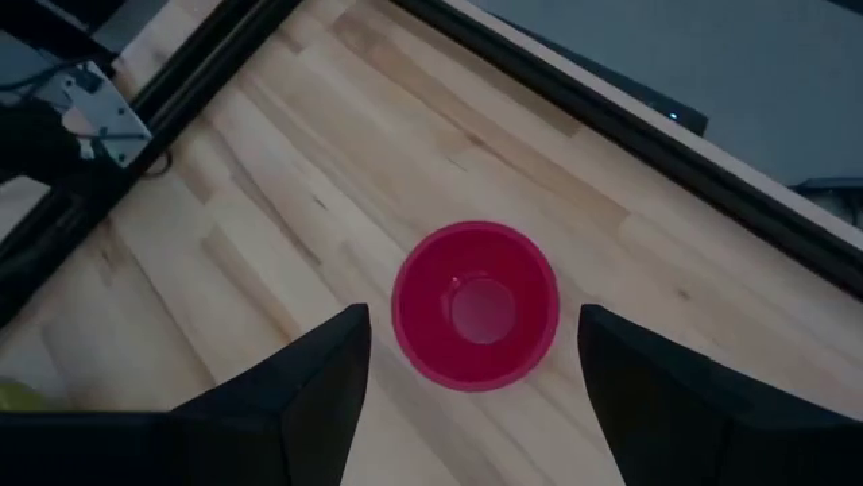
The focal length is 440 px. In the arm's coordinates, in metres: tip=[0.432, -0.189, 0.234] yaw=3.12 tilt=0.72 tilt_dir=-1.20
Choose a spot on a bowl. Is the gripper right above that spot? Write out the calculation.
Bowl: at (475, 307)
Going straight down, the gripper lands at: (544, 357)
Error right in the image ≈ -0.055 m
Error up in the image ≈ 0.042 m
Image right, in the arm's axes = (cos(yaw), sin(yaw)) = (cos(3.12), sin(3.12)) = (-1.000, 0.022)
Image up, in the arm's axes = (-sin(yaw), cos(yaw)) = (-0.022, -1.000)
Move = error right × image right + error up × image up = -0.055 × (-1.000, 0.022) + 0.042 × (-0.022, -1.000) = (0.054, -0.043) m
Goal = tip + move = (0.432, -0.189) + (0.054, -0.043) = (0.486, -0.232) m
Distance to move = √(0.054² + (-0.043)²) = 0.069 m
Lined up (within 0.02 m)? 0.069 ≥ 0.02, so no
